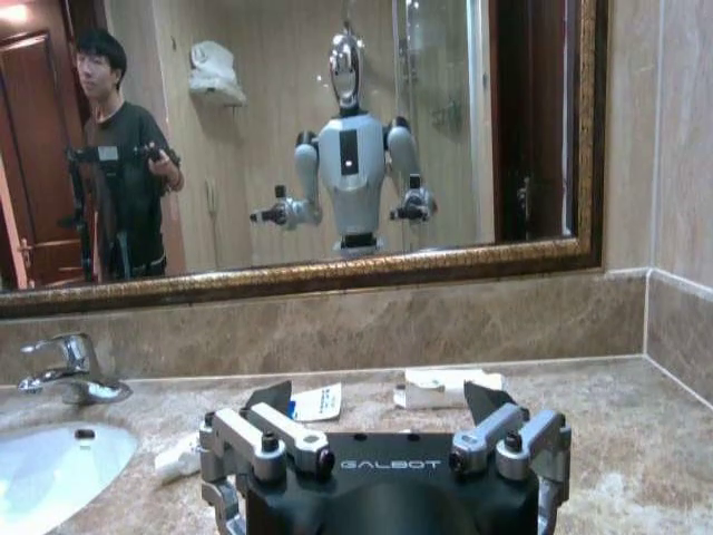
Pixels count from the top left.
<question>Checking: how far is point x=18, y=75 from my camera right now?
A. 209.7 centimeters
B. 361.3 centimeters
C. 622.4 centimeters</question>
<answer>A</answer>
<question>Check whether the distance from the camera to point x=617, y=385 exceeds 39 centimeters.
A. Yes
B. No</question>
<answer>A</answer>
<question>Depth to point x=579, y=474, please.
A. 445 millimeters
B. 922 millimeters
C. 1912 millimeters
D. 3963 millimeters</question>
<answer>A</answer>
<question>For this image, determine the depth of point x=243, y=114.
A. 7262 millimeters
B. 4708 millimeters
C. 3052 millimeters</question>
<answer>C</answer>
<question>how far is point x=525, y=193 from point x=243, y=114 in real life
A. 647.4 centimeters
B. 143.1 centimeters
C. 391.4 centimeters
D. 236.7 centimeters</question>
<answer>D</answer>
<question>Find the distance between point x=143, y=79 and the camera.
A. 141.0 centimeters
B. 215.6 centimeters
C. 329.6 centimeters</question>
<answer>B</answer>
